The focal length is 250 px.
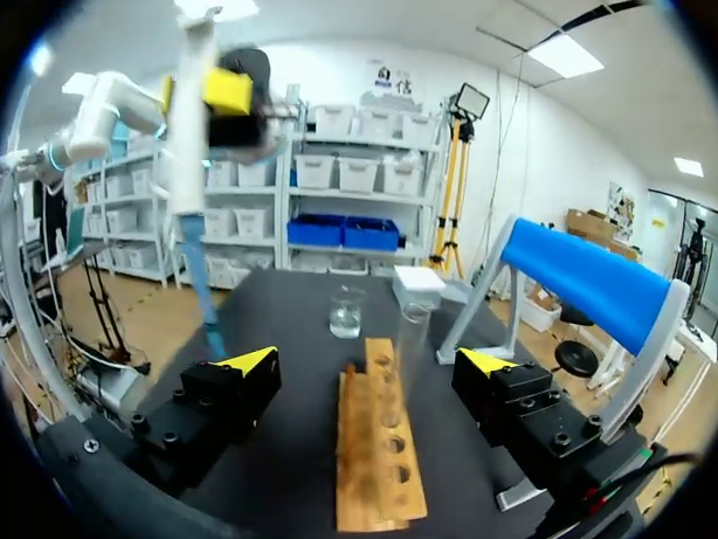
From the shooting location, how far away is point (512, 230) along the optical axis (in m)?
0.314

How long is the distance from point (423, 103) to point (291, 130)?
1.326 m

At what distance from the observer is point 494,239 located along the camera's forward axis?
243.4 centimetres

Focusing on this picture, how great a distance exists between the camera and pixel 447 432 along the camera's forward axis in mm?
263

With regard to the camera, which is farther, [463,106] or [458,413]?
[463,106]

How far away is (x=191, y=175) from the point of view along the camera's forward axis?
4.23 inches

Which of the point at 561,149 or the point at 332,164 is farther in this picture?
the point at 561,149

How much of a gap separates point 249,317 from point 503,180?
2.708 metres

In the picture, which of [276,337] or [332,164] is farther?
[332,164]

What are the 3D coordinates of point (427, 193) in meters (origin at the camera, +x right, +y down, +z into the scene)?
(0.624, -0.698, 2.129)

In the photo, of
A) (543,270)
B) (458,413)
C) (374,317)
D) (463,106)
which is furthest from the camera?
(463,106)

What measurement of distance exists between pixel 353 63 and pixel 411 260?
6.850 ft

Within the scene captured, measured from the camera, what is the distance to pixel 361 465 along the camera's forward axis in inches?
7.73

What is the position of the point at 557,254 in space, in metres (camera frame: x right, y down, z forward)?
(0.230, -0.017, 0.218)

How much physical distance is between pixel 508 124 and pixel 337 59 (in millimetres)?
1930

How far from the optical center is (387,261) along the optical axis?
2.354m

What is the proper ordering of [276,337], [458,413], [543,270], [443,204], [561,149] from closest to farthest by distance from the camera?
[543,270] → [458,413] → [276,337] → [443,204] → [561,149]

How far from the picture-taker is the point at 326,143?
2008 mm

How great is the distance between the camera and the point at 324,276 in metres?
0.747

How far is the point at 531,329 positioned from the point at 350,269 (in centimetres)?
180.8

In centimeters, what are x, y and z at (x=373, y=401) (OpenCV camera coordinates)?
(1.4, 13.5, 22.5)

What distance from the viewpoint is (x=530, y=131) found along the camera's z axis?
2004mm

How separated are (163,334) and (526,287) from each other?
11.552ft
